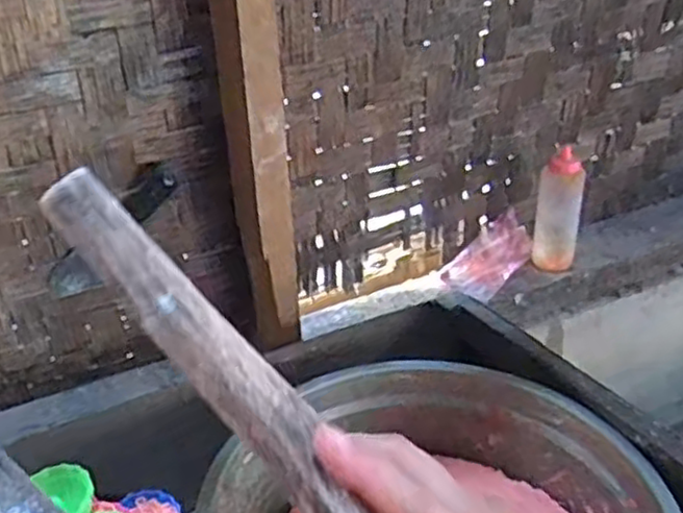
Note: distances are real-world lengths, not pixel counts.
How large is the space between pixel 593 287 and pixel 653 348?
217 mm

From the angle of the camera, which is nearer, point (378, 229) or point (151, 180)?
point (151, 180)

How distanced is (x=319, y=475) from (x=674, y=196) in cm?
121.7

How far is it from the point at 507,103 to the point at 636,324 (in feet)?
1.462

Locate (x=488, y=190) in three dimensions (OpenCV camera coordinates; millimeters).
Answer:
(224, -101, 1129)

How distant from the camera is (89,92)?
2.483 ft

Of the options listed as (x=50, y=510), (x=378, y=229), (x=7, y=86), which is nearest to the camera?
(x=50, y=510)

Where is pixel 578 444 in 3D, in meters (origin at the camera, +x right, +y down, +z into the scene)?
(0.239, 0.189, 0.749)

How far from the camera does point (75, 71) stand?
0.741m

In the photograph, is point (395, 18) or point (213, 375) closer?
point (213, 375)

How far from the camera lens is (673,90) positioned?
1211 mm

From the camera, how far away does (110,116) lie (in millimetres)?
780

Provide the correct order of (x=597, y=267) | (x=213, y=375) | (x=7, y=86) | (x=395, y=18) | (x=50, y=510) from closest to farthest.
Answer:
(x=213, y=375) < (x=50, y=510) < (x=7, y=86) < (x=395, y=18) < (x=597, y=267)

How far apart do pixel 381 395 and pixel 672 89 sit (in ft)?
2.451

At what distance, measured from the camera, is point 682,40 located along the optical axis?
3.770 ft

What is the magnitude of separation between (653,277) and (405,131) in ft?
1.684

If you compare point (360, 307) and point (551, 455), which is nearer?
point (551, 455)

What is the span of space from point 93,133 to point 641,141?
89.2 cm

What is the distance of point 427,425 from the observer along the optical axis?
0.854 m

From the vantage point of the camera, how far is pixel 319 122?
93.4cm

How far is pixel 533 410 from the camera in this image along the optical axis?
784mm

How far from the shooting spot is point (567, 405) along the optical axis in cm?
76.0

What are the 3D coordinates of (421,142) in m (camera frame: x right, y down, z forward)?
(0.110, -0.158, 1.025)
